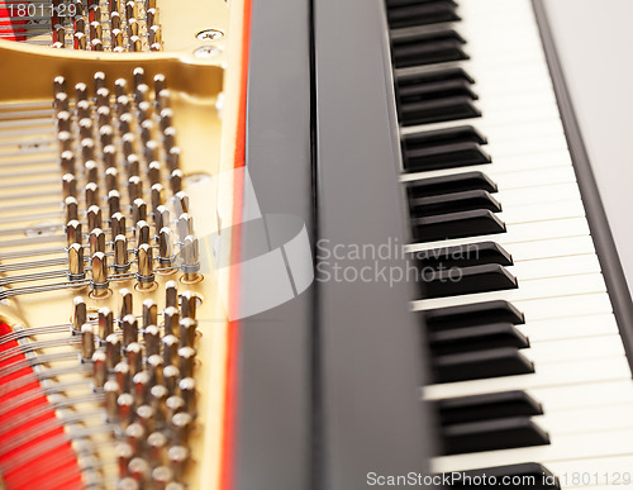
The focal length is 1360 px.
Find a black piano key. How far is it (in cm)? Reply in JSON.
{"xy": [493, 436], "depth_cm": 95.6}
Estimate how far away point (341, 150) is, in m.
1.037
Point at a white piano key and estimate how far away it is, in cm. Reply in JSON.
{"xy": [524, 293], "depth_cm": 106.5}
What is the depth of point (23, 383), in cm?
102.4
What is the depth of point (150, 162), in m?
1.158
